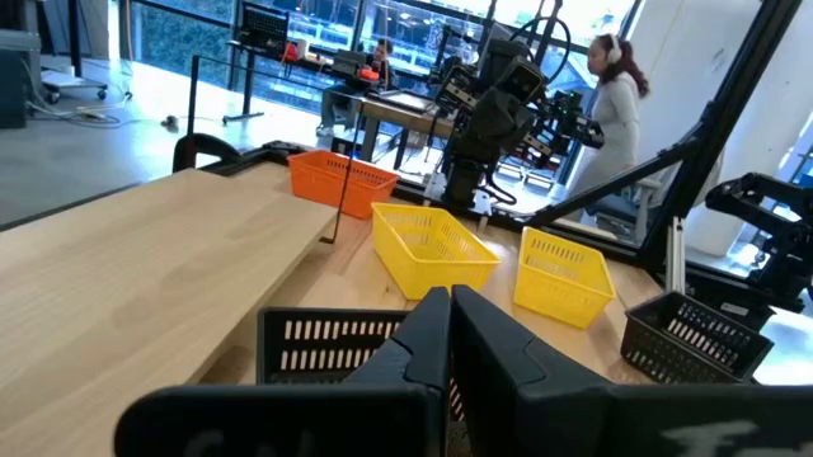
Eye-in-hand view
Q1. 570 millimeters forward along the gripper axis — would that still leave it short of the black basket located at (687, 354)? True or false?
A1. false

Q2. From the tips of the fingers, how far is it to the yellow basket located at (565, 290)? A rough figure will do.
A2. approx. 399 millimeters

Q3. How big a vertical shift, in the gripper frame, aims the gripper at the black basket located at (687, 354)? A rough figure will do.
A3. down: 197 millimeters

Q4. is the black basket located at (687, 354) more right than the gripper fingers
True or false?
A4. true

